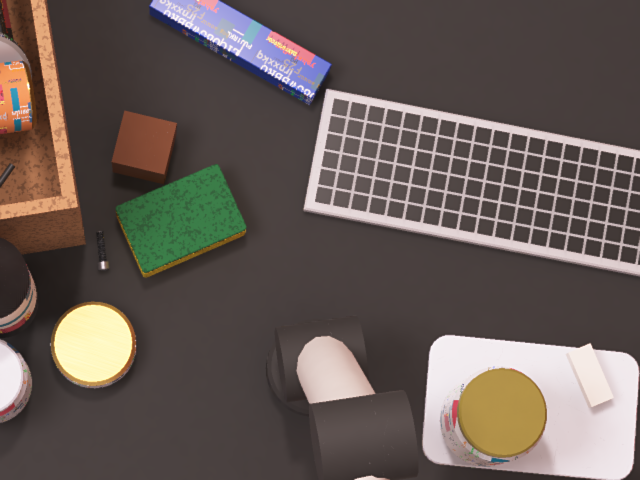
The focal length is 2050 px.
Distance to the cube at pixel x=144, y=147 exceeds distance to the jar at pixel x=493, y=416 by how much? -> 1.0ft.
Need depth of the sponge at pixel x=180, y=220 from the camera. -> 6.8ft.
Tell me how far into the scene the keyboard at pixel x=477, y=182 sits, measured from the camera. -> 7.0ft.
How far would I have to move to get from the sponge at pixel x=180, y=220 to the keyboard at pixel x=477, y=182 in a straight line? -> 1.0ft.
